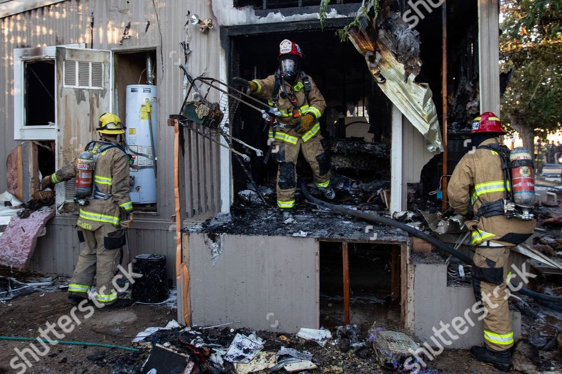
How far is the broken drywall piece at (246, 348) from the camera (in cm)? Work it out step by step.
Endpoints: (228, 348), (263, 348)
Physical size ≈ 33.6 cm
Apparent size = 263 − 228 = 35 px
Focal length ≈ 410 px
Distance = focal length × physical size / apparent size = 410 × 33.6 / 35 = 393.6 cm
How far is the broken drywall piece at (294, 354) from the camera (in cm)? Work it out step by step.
Endpoints: (276, 355), (312, 354)
Physical size ≈ 33.4 cm
Apparent size = √((312 − 276)² + (355 − 354)²) = 36 px
Distance = focal length × physical size / apparent size = 410 × 33.4 / 36 = 380.4 cm
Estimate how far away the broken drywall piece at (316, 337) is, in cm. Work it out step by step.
Endpoints: (299, 328), (329, 339)
Physical size ≈ 32.6 cm
Apparent size = √((329 − 299)² + (339 − 328)²) = 32 px
Distance = focal length × physical size / apparent size = 410 × 32.6 / 32 = 417.7 cm
